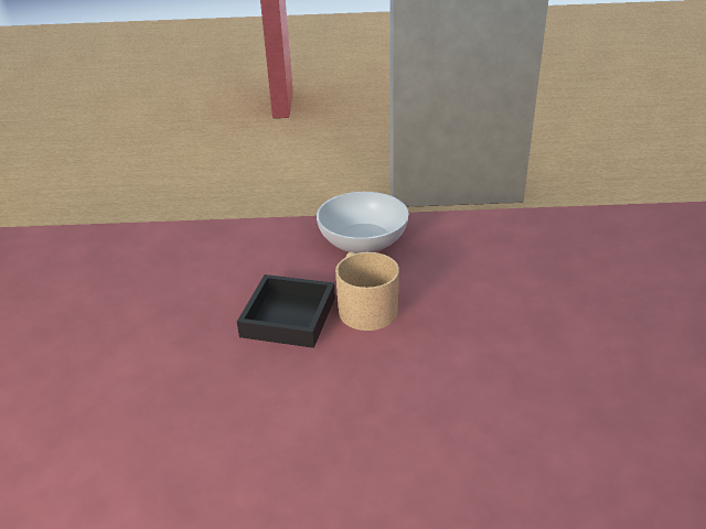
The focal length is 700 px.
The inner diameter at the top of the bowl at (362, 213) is 0.127 m.
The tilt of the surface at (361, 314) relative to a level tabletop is 88°.
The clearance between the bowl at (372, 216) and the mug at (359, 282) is 0.040 m.
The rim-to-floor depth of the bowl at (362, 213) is 0.041 m.
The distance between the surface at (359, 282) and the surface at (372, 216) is 0.181 m.
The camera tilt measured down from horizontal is 35°.
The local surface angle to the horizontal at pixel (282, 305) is 0°.
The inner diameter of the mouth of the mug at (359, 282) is 0.072 m.
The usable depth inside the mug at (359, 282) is 0.060 m.
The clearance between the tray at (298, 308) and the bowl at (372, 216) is 0.078 m.
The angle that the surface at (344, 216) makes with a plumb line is 41°.
